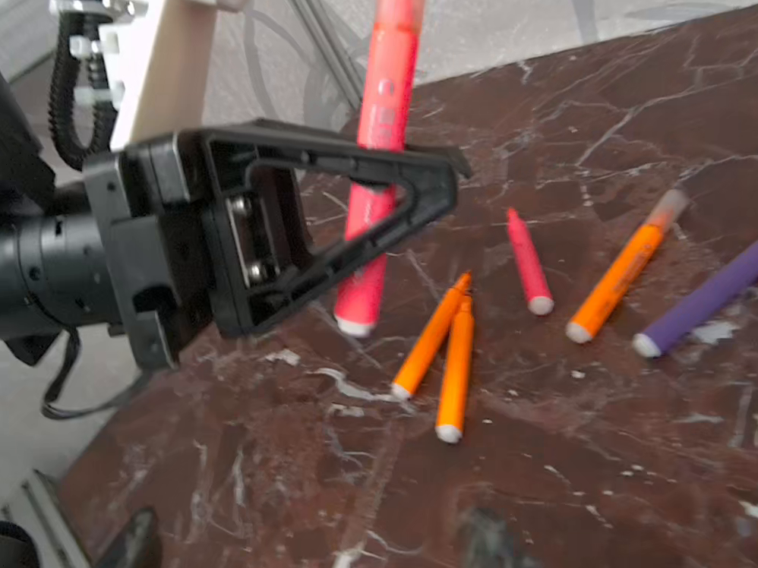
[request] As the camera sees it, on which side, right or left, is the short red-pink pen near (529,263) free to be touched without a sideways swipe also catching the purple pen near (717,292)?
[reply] Left.
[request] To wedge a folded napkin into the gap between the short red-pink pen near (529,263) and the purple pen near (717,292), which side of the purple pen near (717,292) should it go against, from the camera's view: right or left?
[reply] Left.
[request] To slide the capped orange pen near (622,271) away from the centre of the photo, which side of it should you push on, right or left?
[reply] Left.
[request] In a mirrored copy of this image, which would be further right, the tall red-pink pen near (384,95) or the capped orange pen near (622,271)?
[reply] The tall red-pink pen.
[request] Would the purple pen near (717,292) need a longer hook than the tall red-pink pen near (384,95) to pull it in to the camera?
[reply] Yes.
